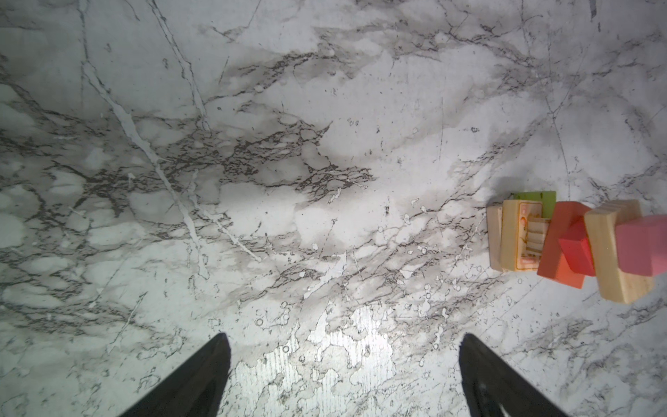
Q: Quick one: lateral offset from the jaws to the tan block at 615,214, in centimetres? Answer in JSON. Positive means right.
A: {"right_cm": 17.7}
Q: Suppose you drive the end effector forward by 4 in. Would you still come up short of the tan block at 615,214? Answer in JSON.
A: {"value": false}
